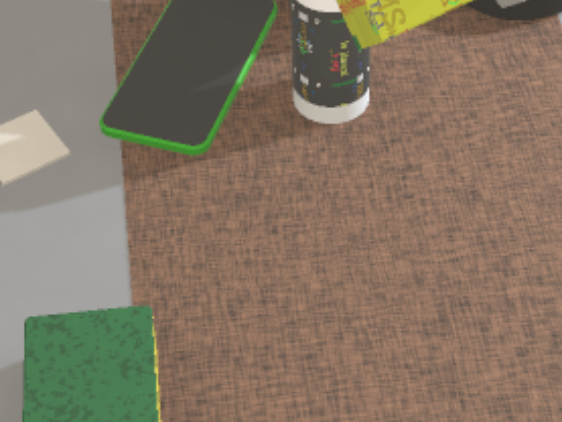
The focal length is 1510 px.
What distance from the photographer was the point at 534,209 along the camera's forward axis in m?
0.924

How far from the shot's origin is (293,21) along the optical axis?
3.067 feet

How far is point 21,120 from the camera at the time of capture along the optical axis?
98.4cm

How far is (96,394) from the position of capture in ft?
2.623
